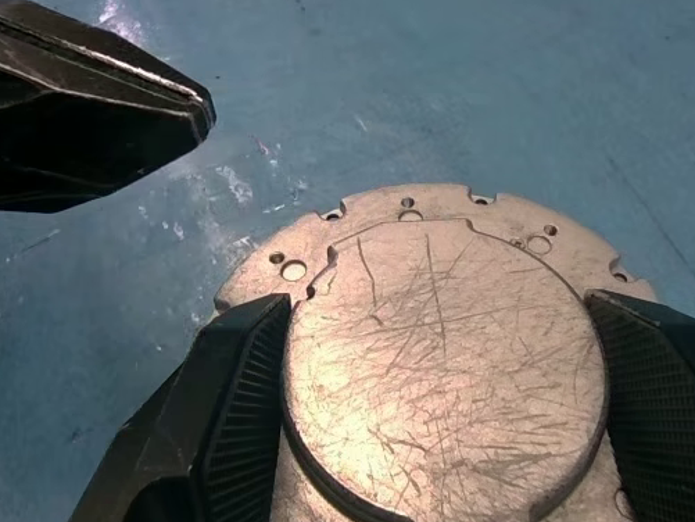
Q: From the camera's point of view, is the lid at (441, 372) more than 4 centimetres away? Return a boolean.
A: true
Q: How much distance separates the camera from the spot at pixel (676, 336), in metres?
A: It's roughly 0.075 metres from the lens.
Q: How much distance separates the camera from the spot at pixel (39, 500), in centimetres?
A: It's about 12.9 centimetres away.
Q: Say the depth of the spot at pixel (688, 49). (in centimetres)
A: It's about 20.2 centimetres away.
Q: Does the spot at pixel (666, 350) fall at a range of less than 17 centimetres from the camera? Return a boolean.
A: true
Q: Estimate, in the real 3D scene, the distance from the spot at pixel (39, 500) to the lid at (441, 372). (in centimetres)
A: They're about 10.1 centimetres apart.
